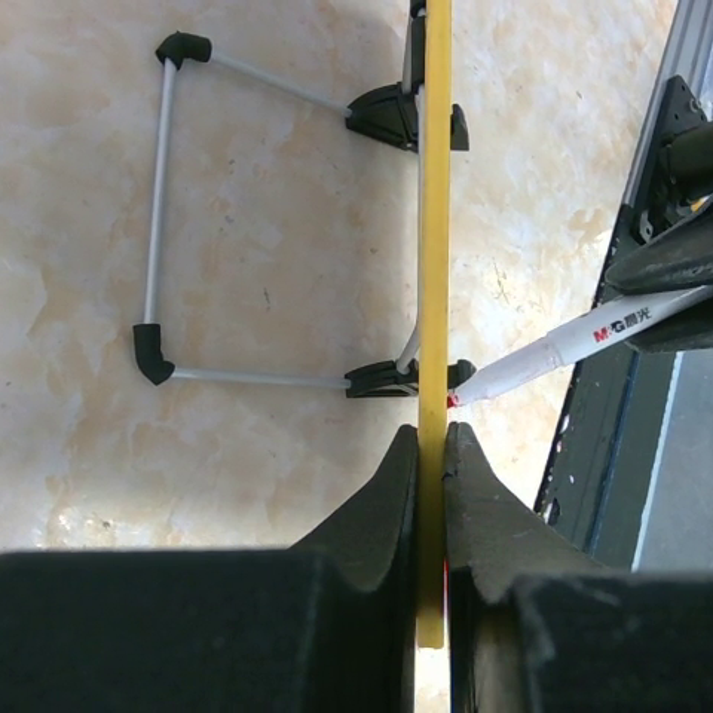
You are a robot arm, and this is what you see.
**Give the straight-line distance between the white marker @ (x=632, y=312) and the tool tip. Roughly is fine.**
Estimated at 6 cm.

